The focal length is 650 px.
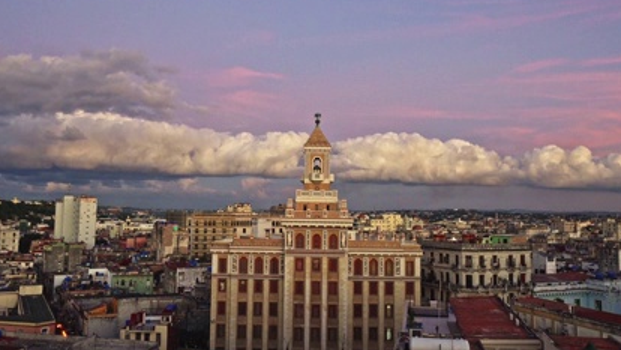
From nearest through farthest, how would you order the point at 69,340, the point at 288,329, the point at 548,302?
the point at 69,340, the point at 548,302, the point at 288,329

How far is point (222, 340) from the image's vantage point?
6544 centimetres

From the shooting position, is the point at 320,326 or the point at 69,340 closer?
the point at 69,340

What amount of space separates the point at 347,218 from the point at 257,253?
9.76 meters

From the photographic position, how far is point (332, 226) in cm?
6568

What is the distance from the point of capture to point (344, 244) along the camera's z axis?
65249 mm

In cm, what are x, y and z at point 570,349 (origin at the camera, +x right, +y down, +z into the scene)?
(1121, 751, 2828)

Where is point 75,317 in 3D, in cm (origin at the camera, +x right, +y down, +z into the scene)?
(-2512, 1528, 6972)

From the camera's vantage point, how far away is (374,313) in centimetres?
6539

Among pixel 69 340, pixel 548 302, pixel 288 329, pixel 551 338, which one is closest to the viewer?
pixel 551 338

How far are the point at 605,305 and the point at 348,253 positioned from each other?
108 feet

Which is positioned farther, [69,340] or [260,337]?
[260,337]

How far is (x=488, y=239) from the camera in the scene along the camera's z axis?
7690cm

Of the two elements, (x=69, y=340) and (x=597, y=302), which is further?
(x=597, y=302)

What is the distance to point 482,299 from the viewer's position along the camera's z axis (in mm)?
46743

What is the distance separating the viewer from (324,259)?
65.3 m

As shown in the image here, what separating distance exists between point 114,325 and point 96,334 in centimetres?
220

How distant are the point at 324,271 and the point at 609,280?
3885 centimetres

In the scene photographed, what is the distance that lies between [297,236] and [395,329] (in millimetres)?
13371

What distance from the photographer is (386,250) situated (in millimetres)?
65802

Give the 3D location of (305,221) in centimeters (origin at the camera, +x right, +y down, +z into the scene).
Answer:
(-53, 472, 6552)

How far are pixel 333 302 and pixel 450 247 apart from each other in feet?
55.5

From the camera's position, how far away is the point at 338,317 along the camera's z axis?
6494 centimetres
